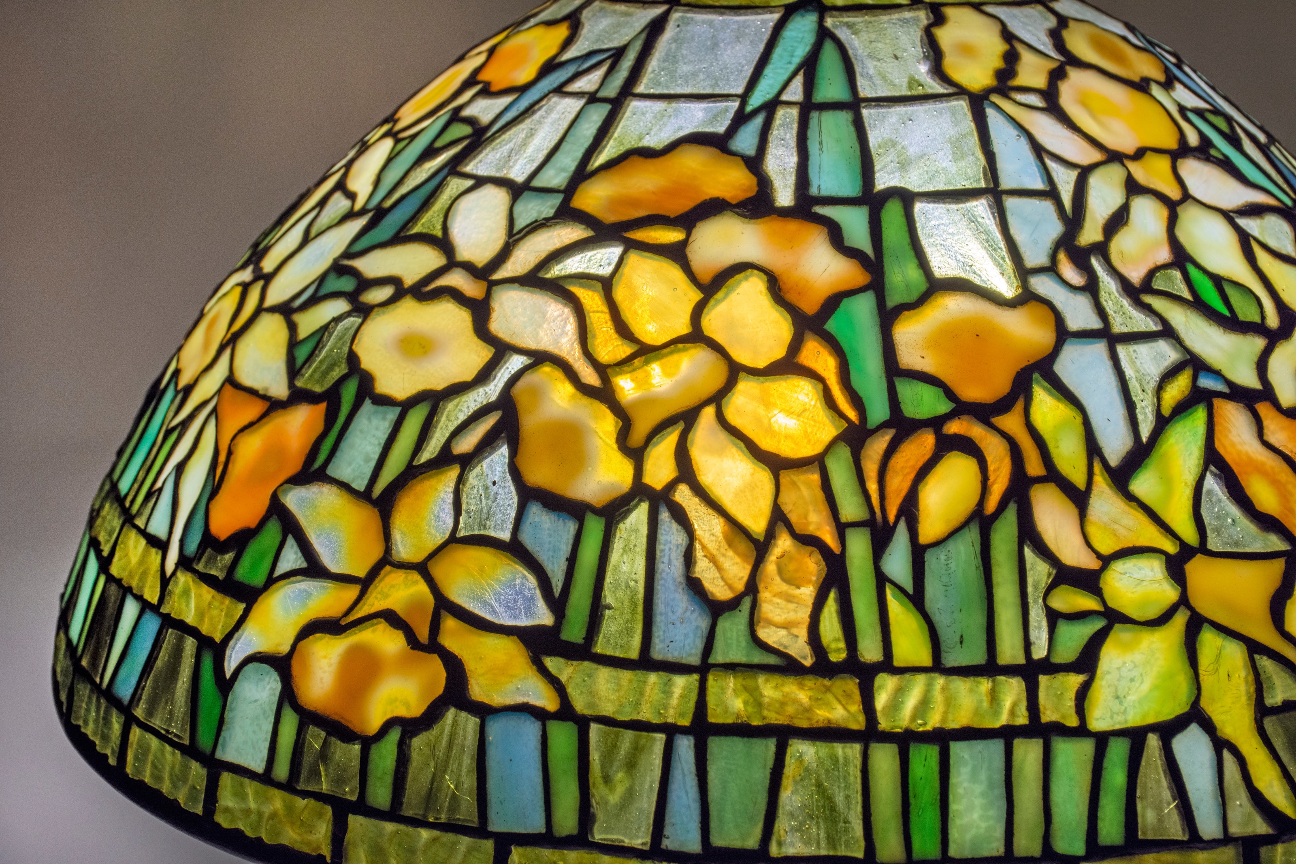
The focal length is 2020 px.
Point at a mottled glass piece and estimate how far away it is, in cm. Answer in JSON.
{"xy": [706, 52], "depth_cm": 66.7}
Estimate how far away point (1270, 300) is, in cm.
64.0
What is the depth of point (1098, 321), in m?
0.60
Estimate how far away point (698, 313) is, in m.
0.60
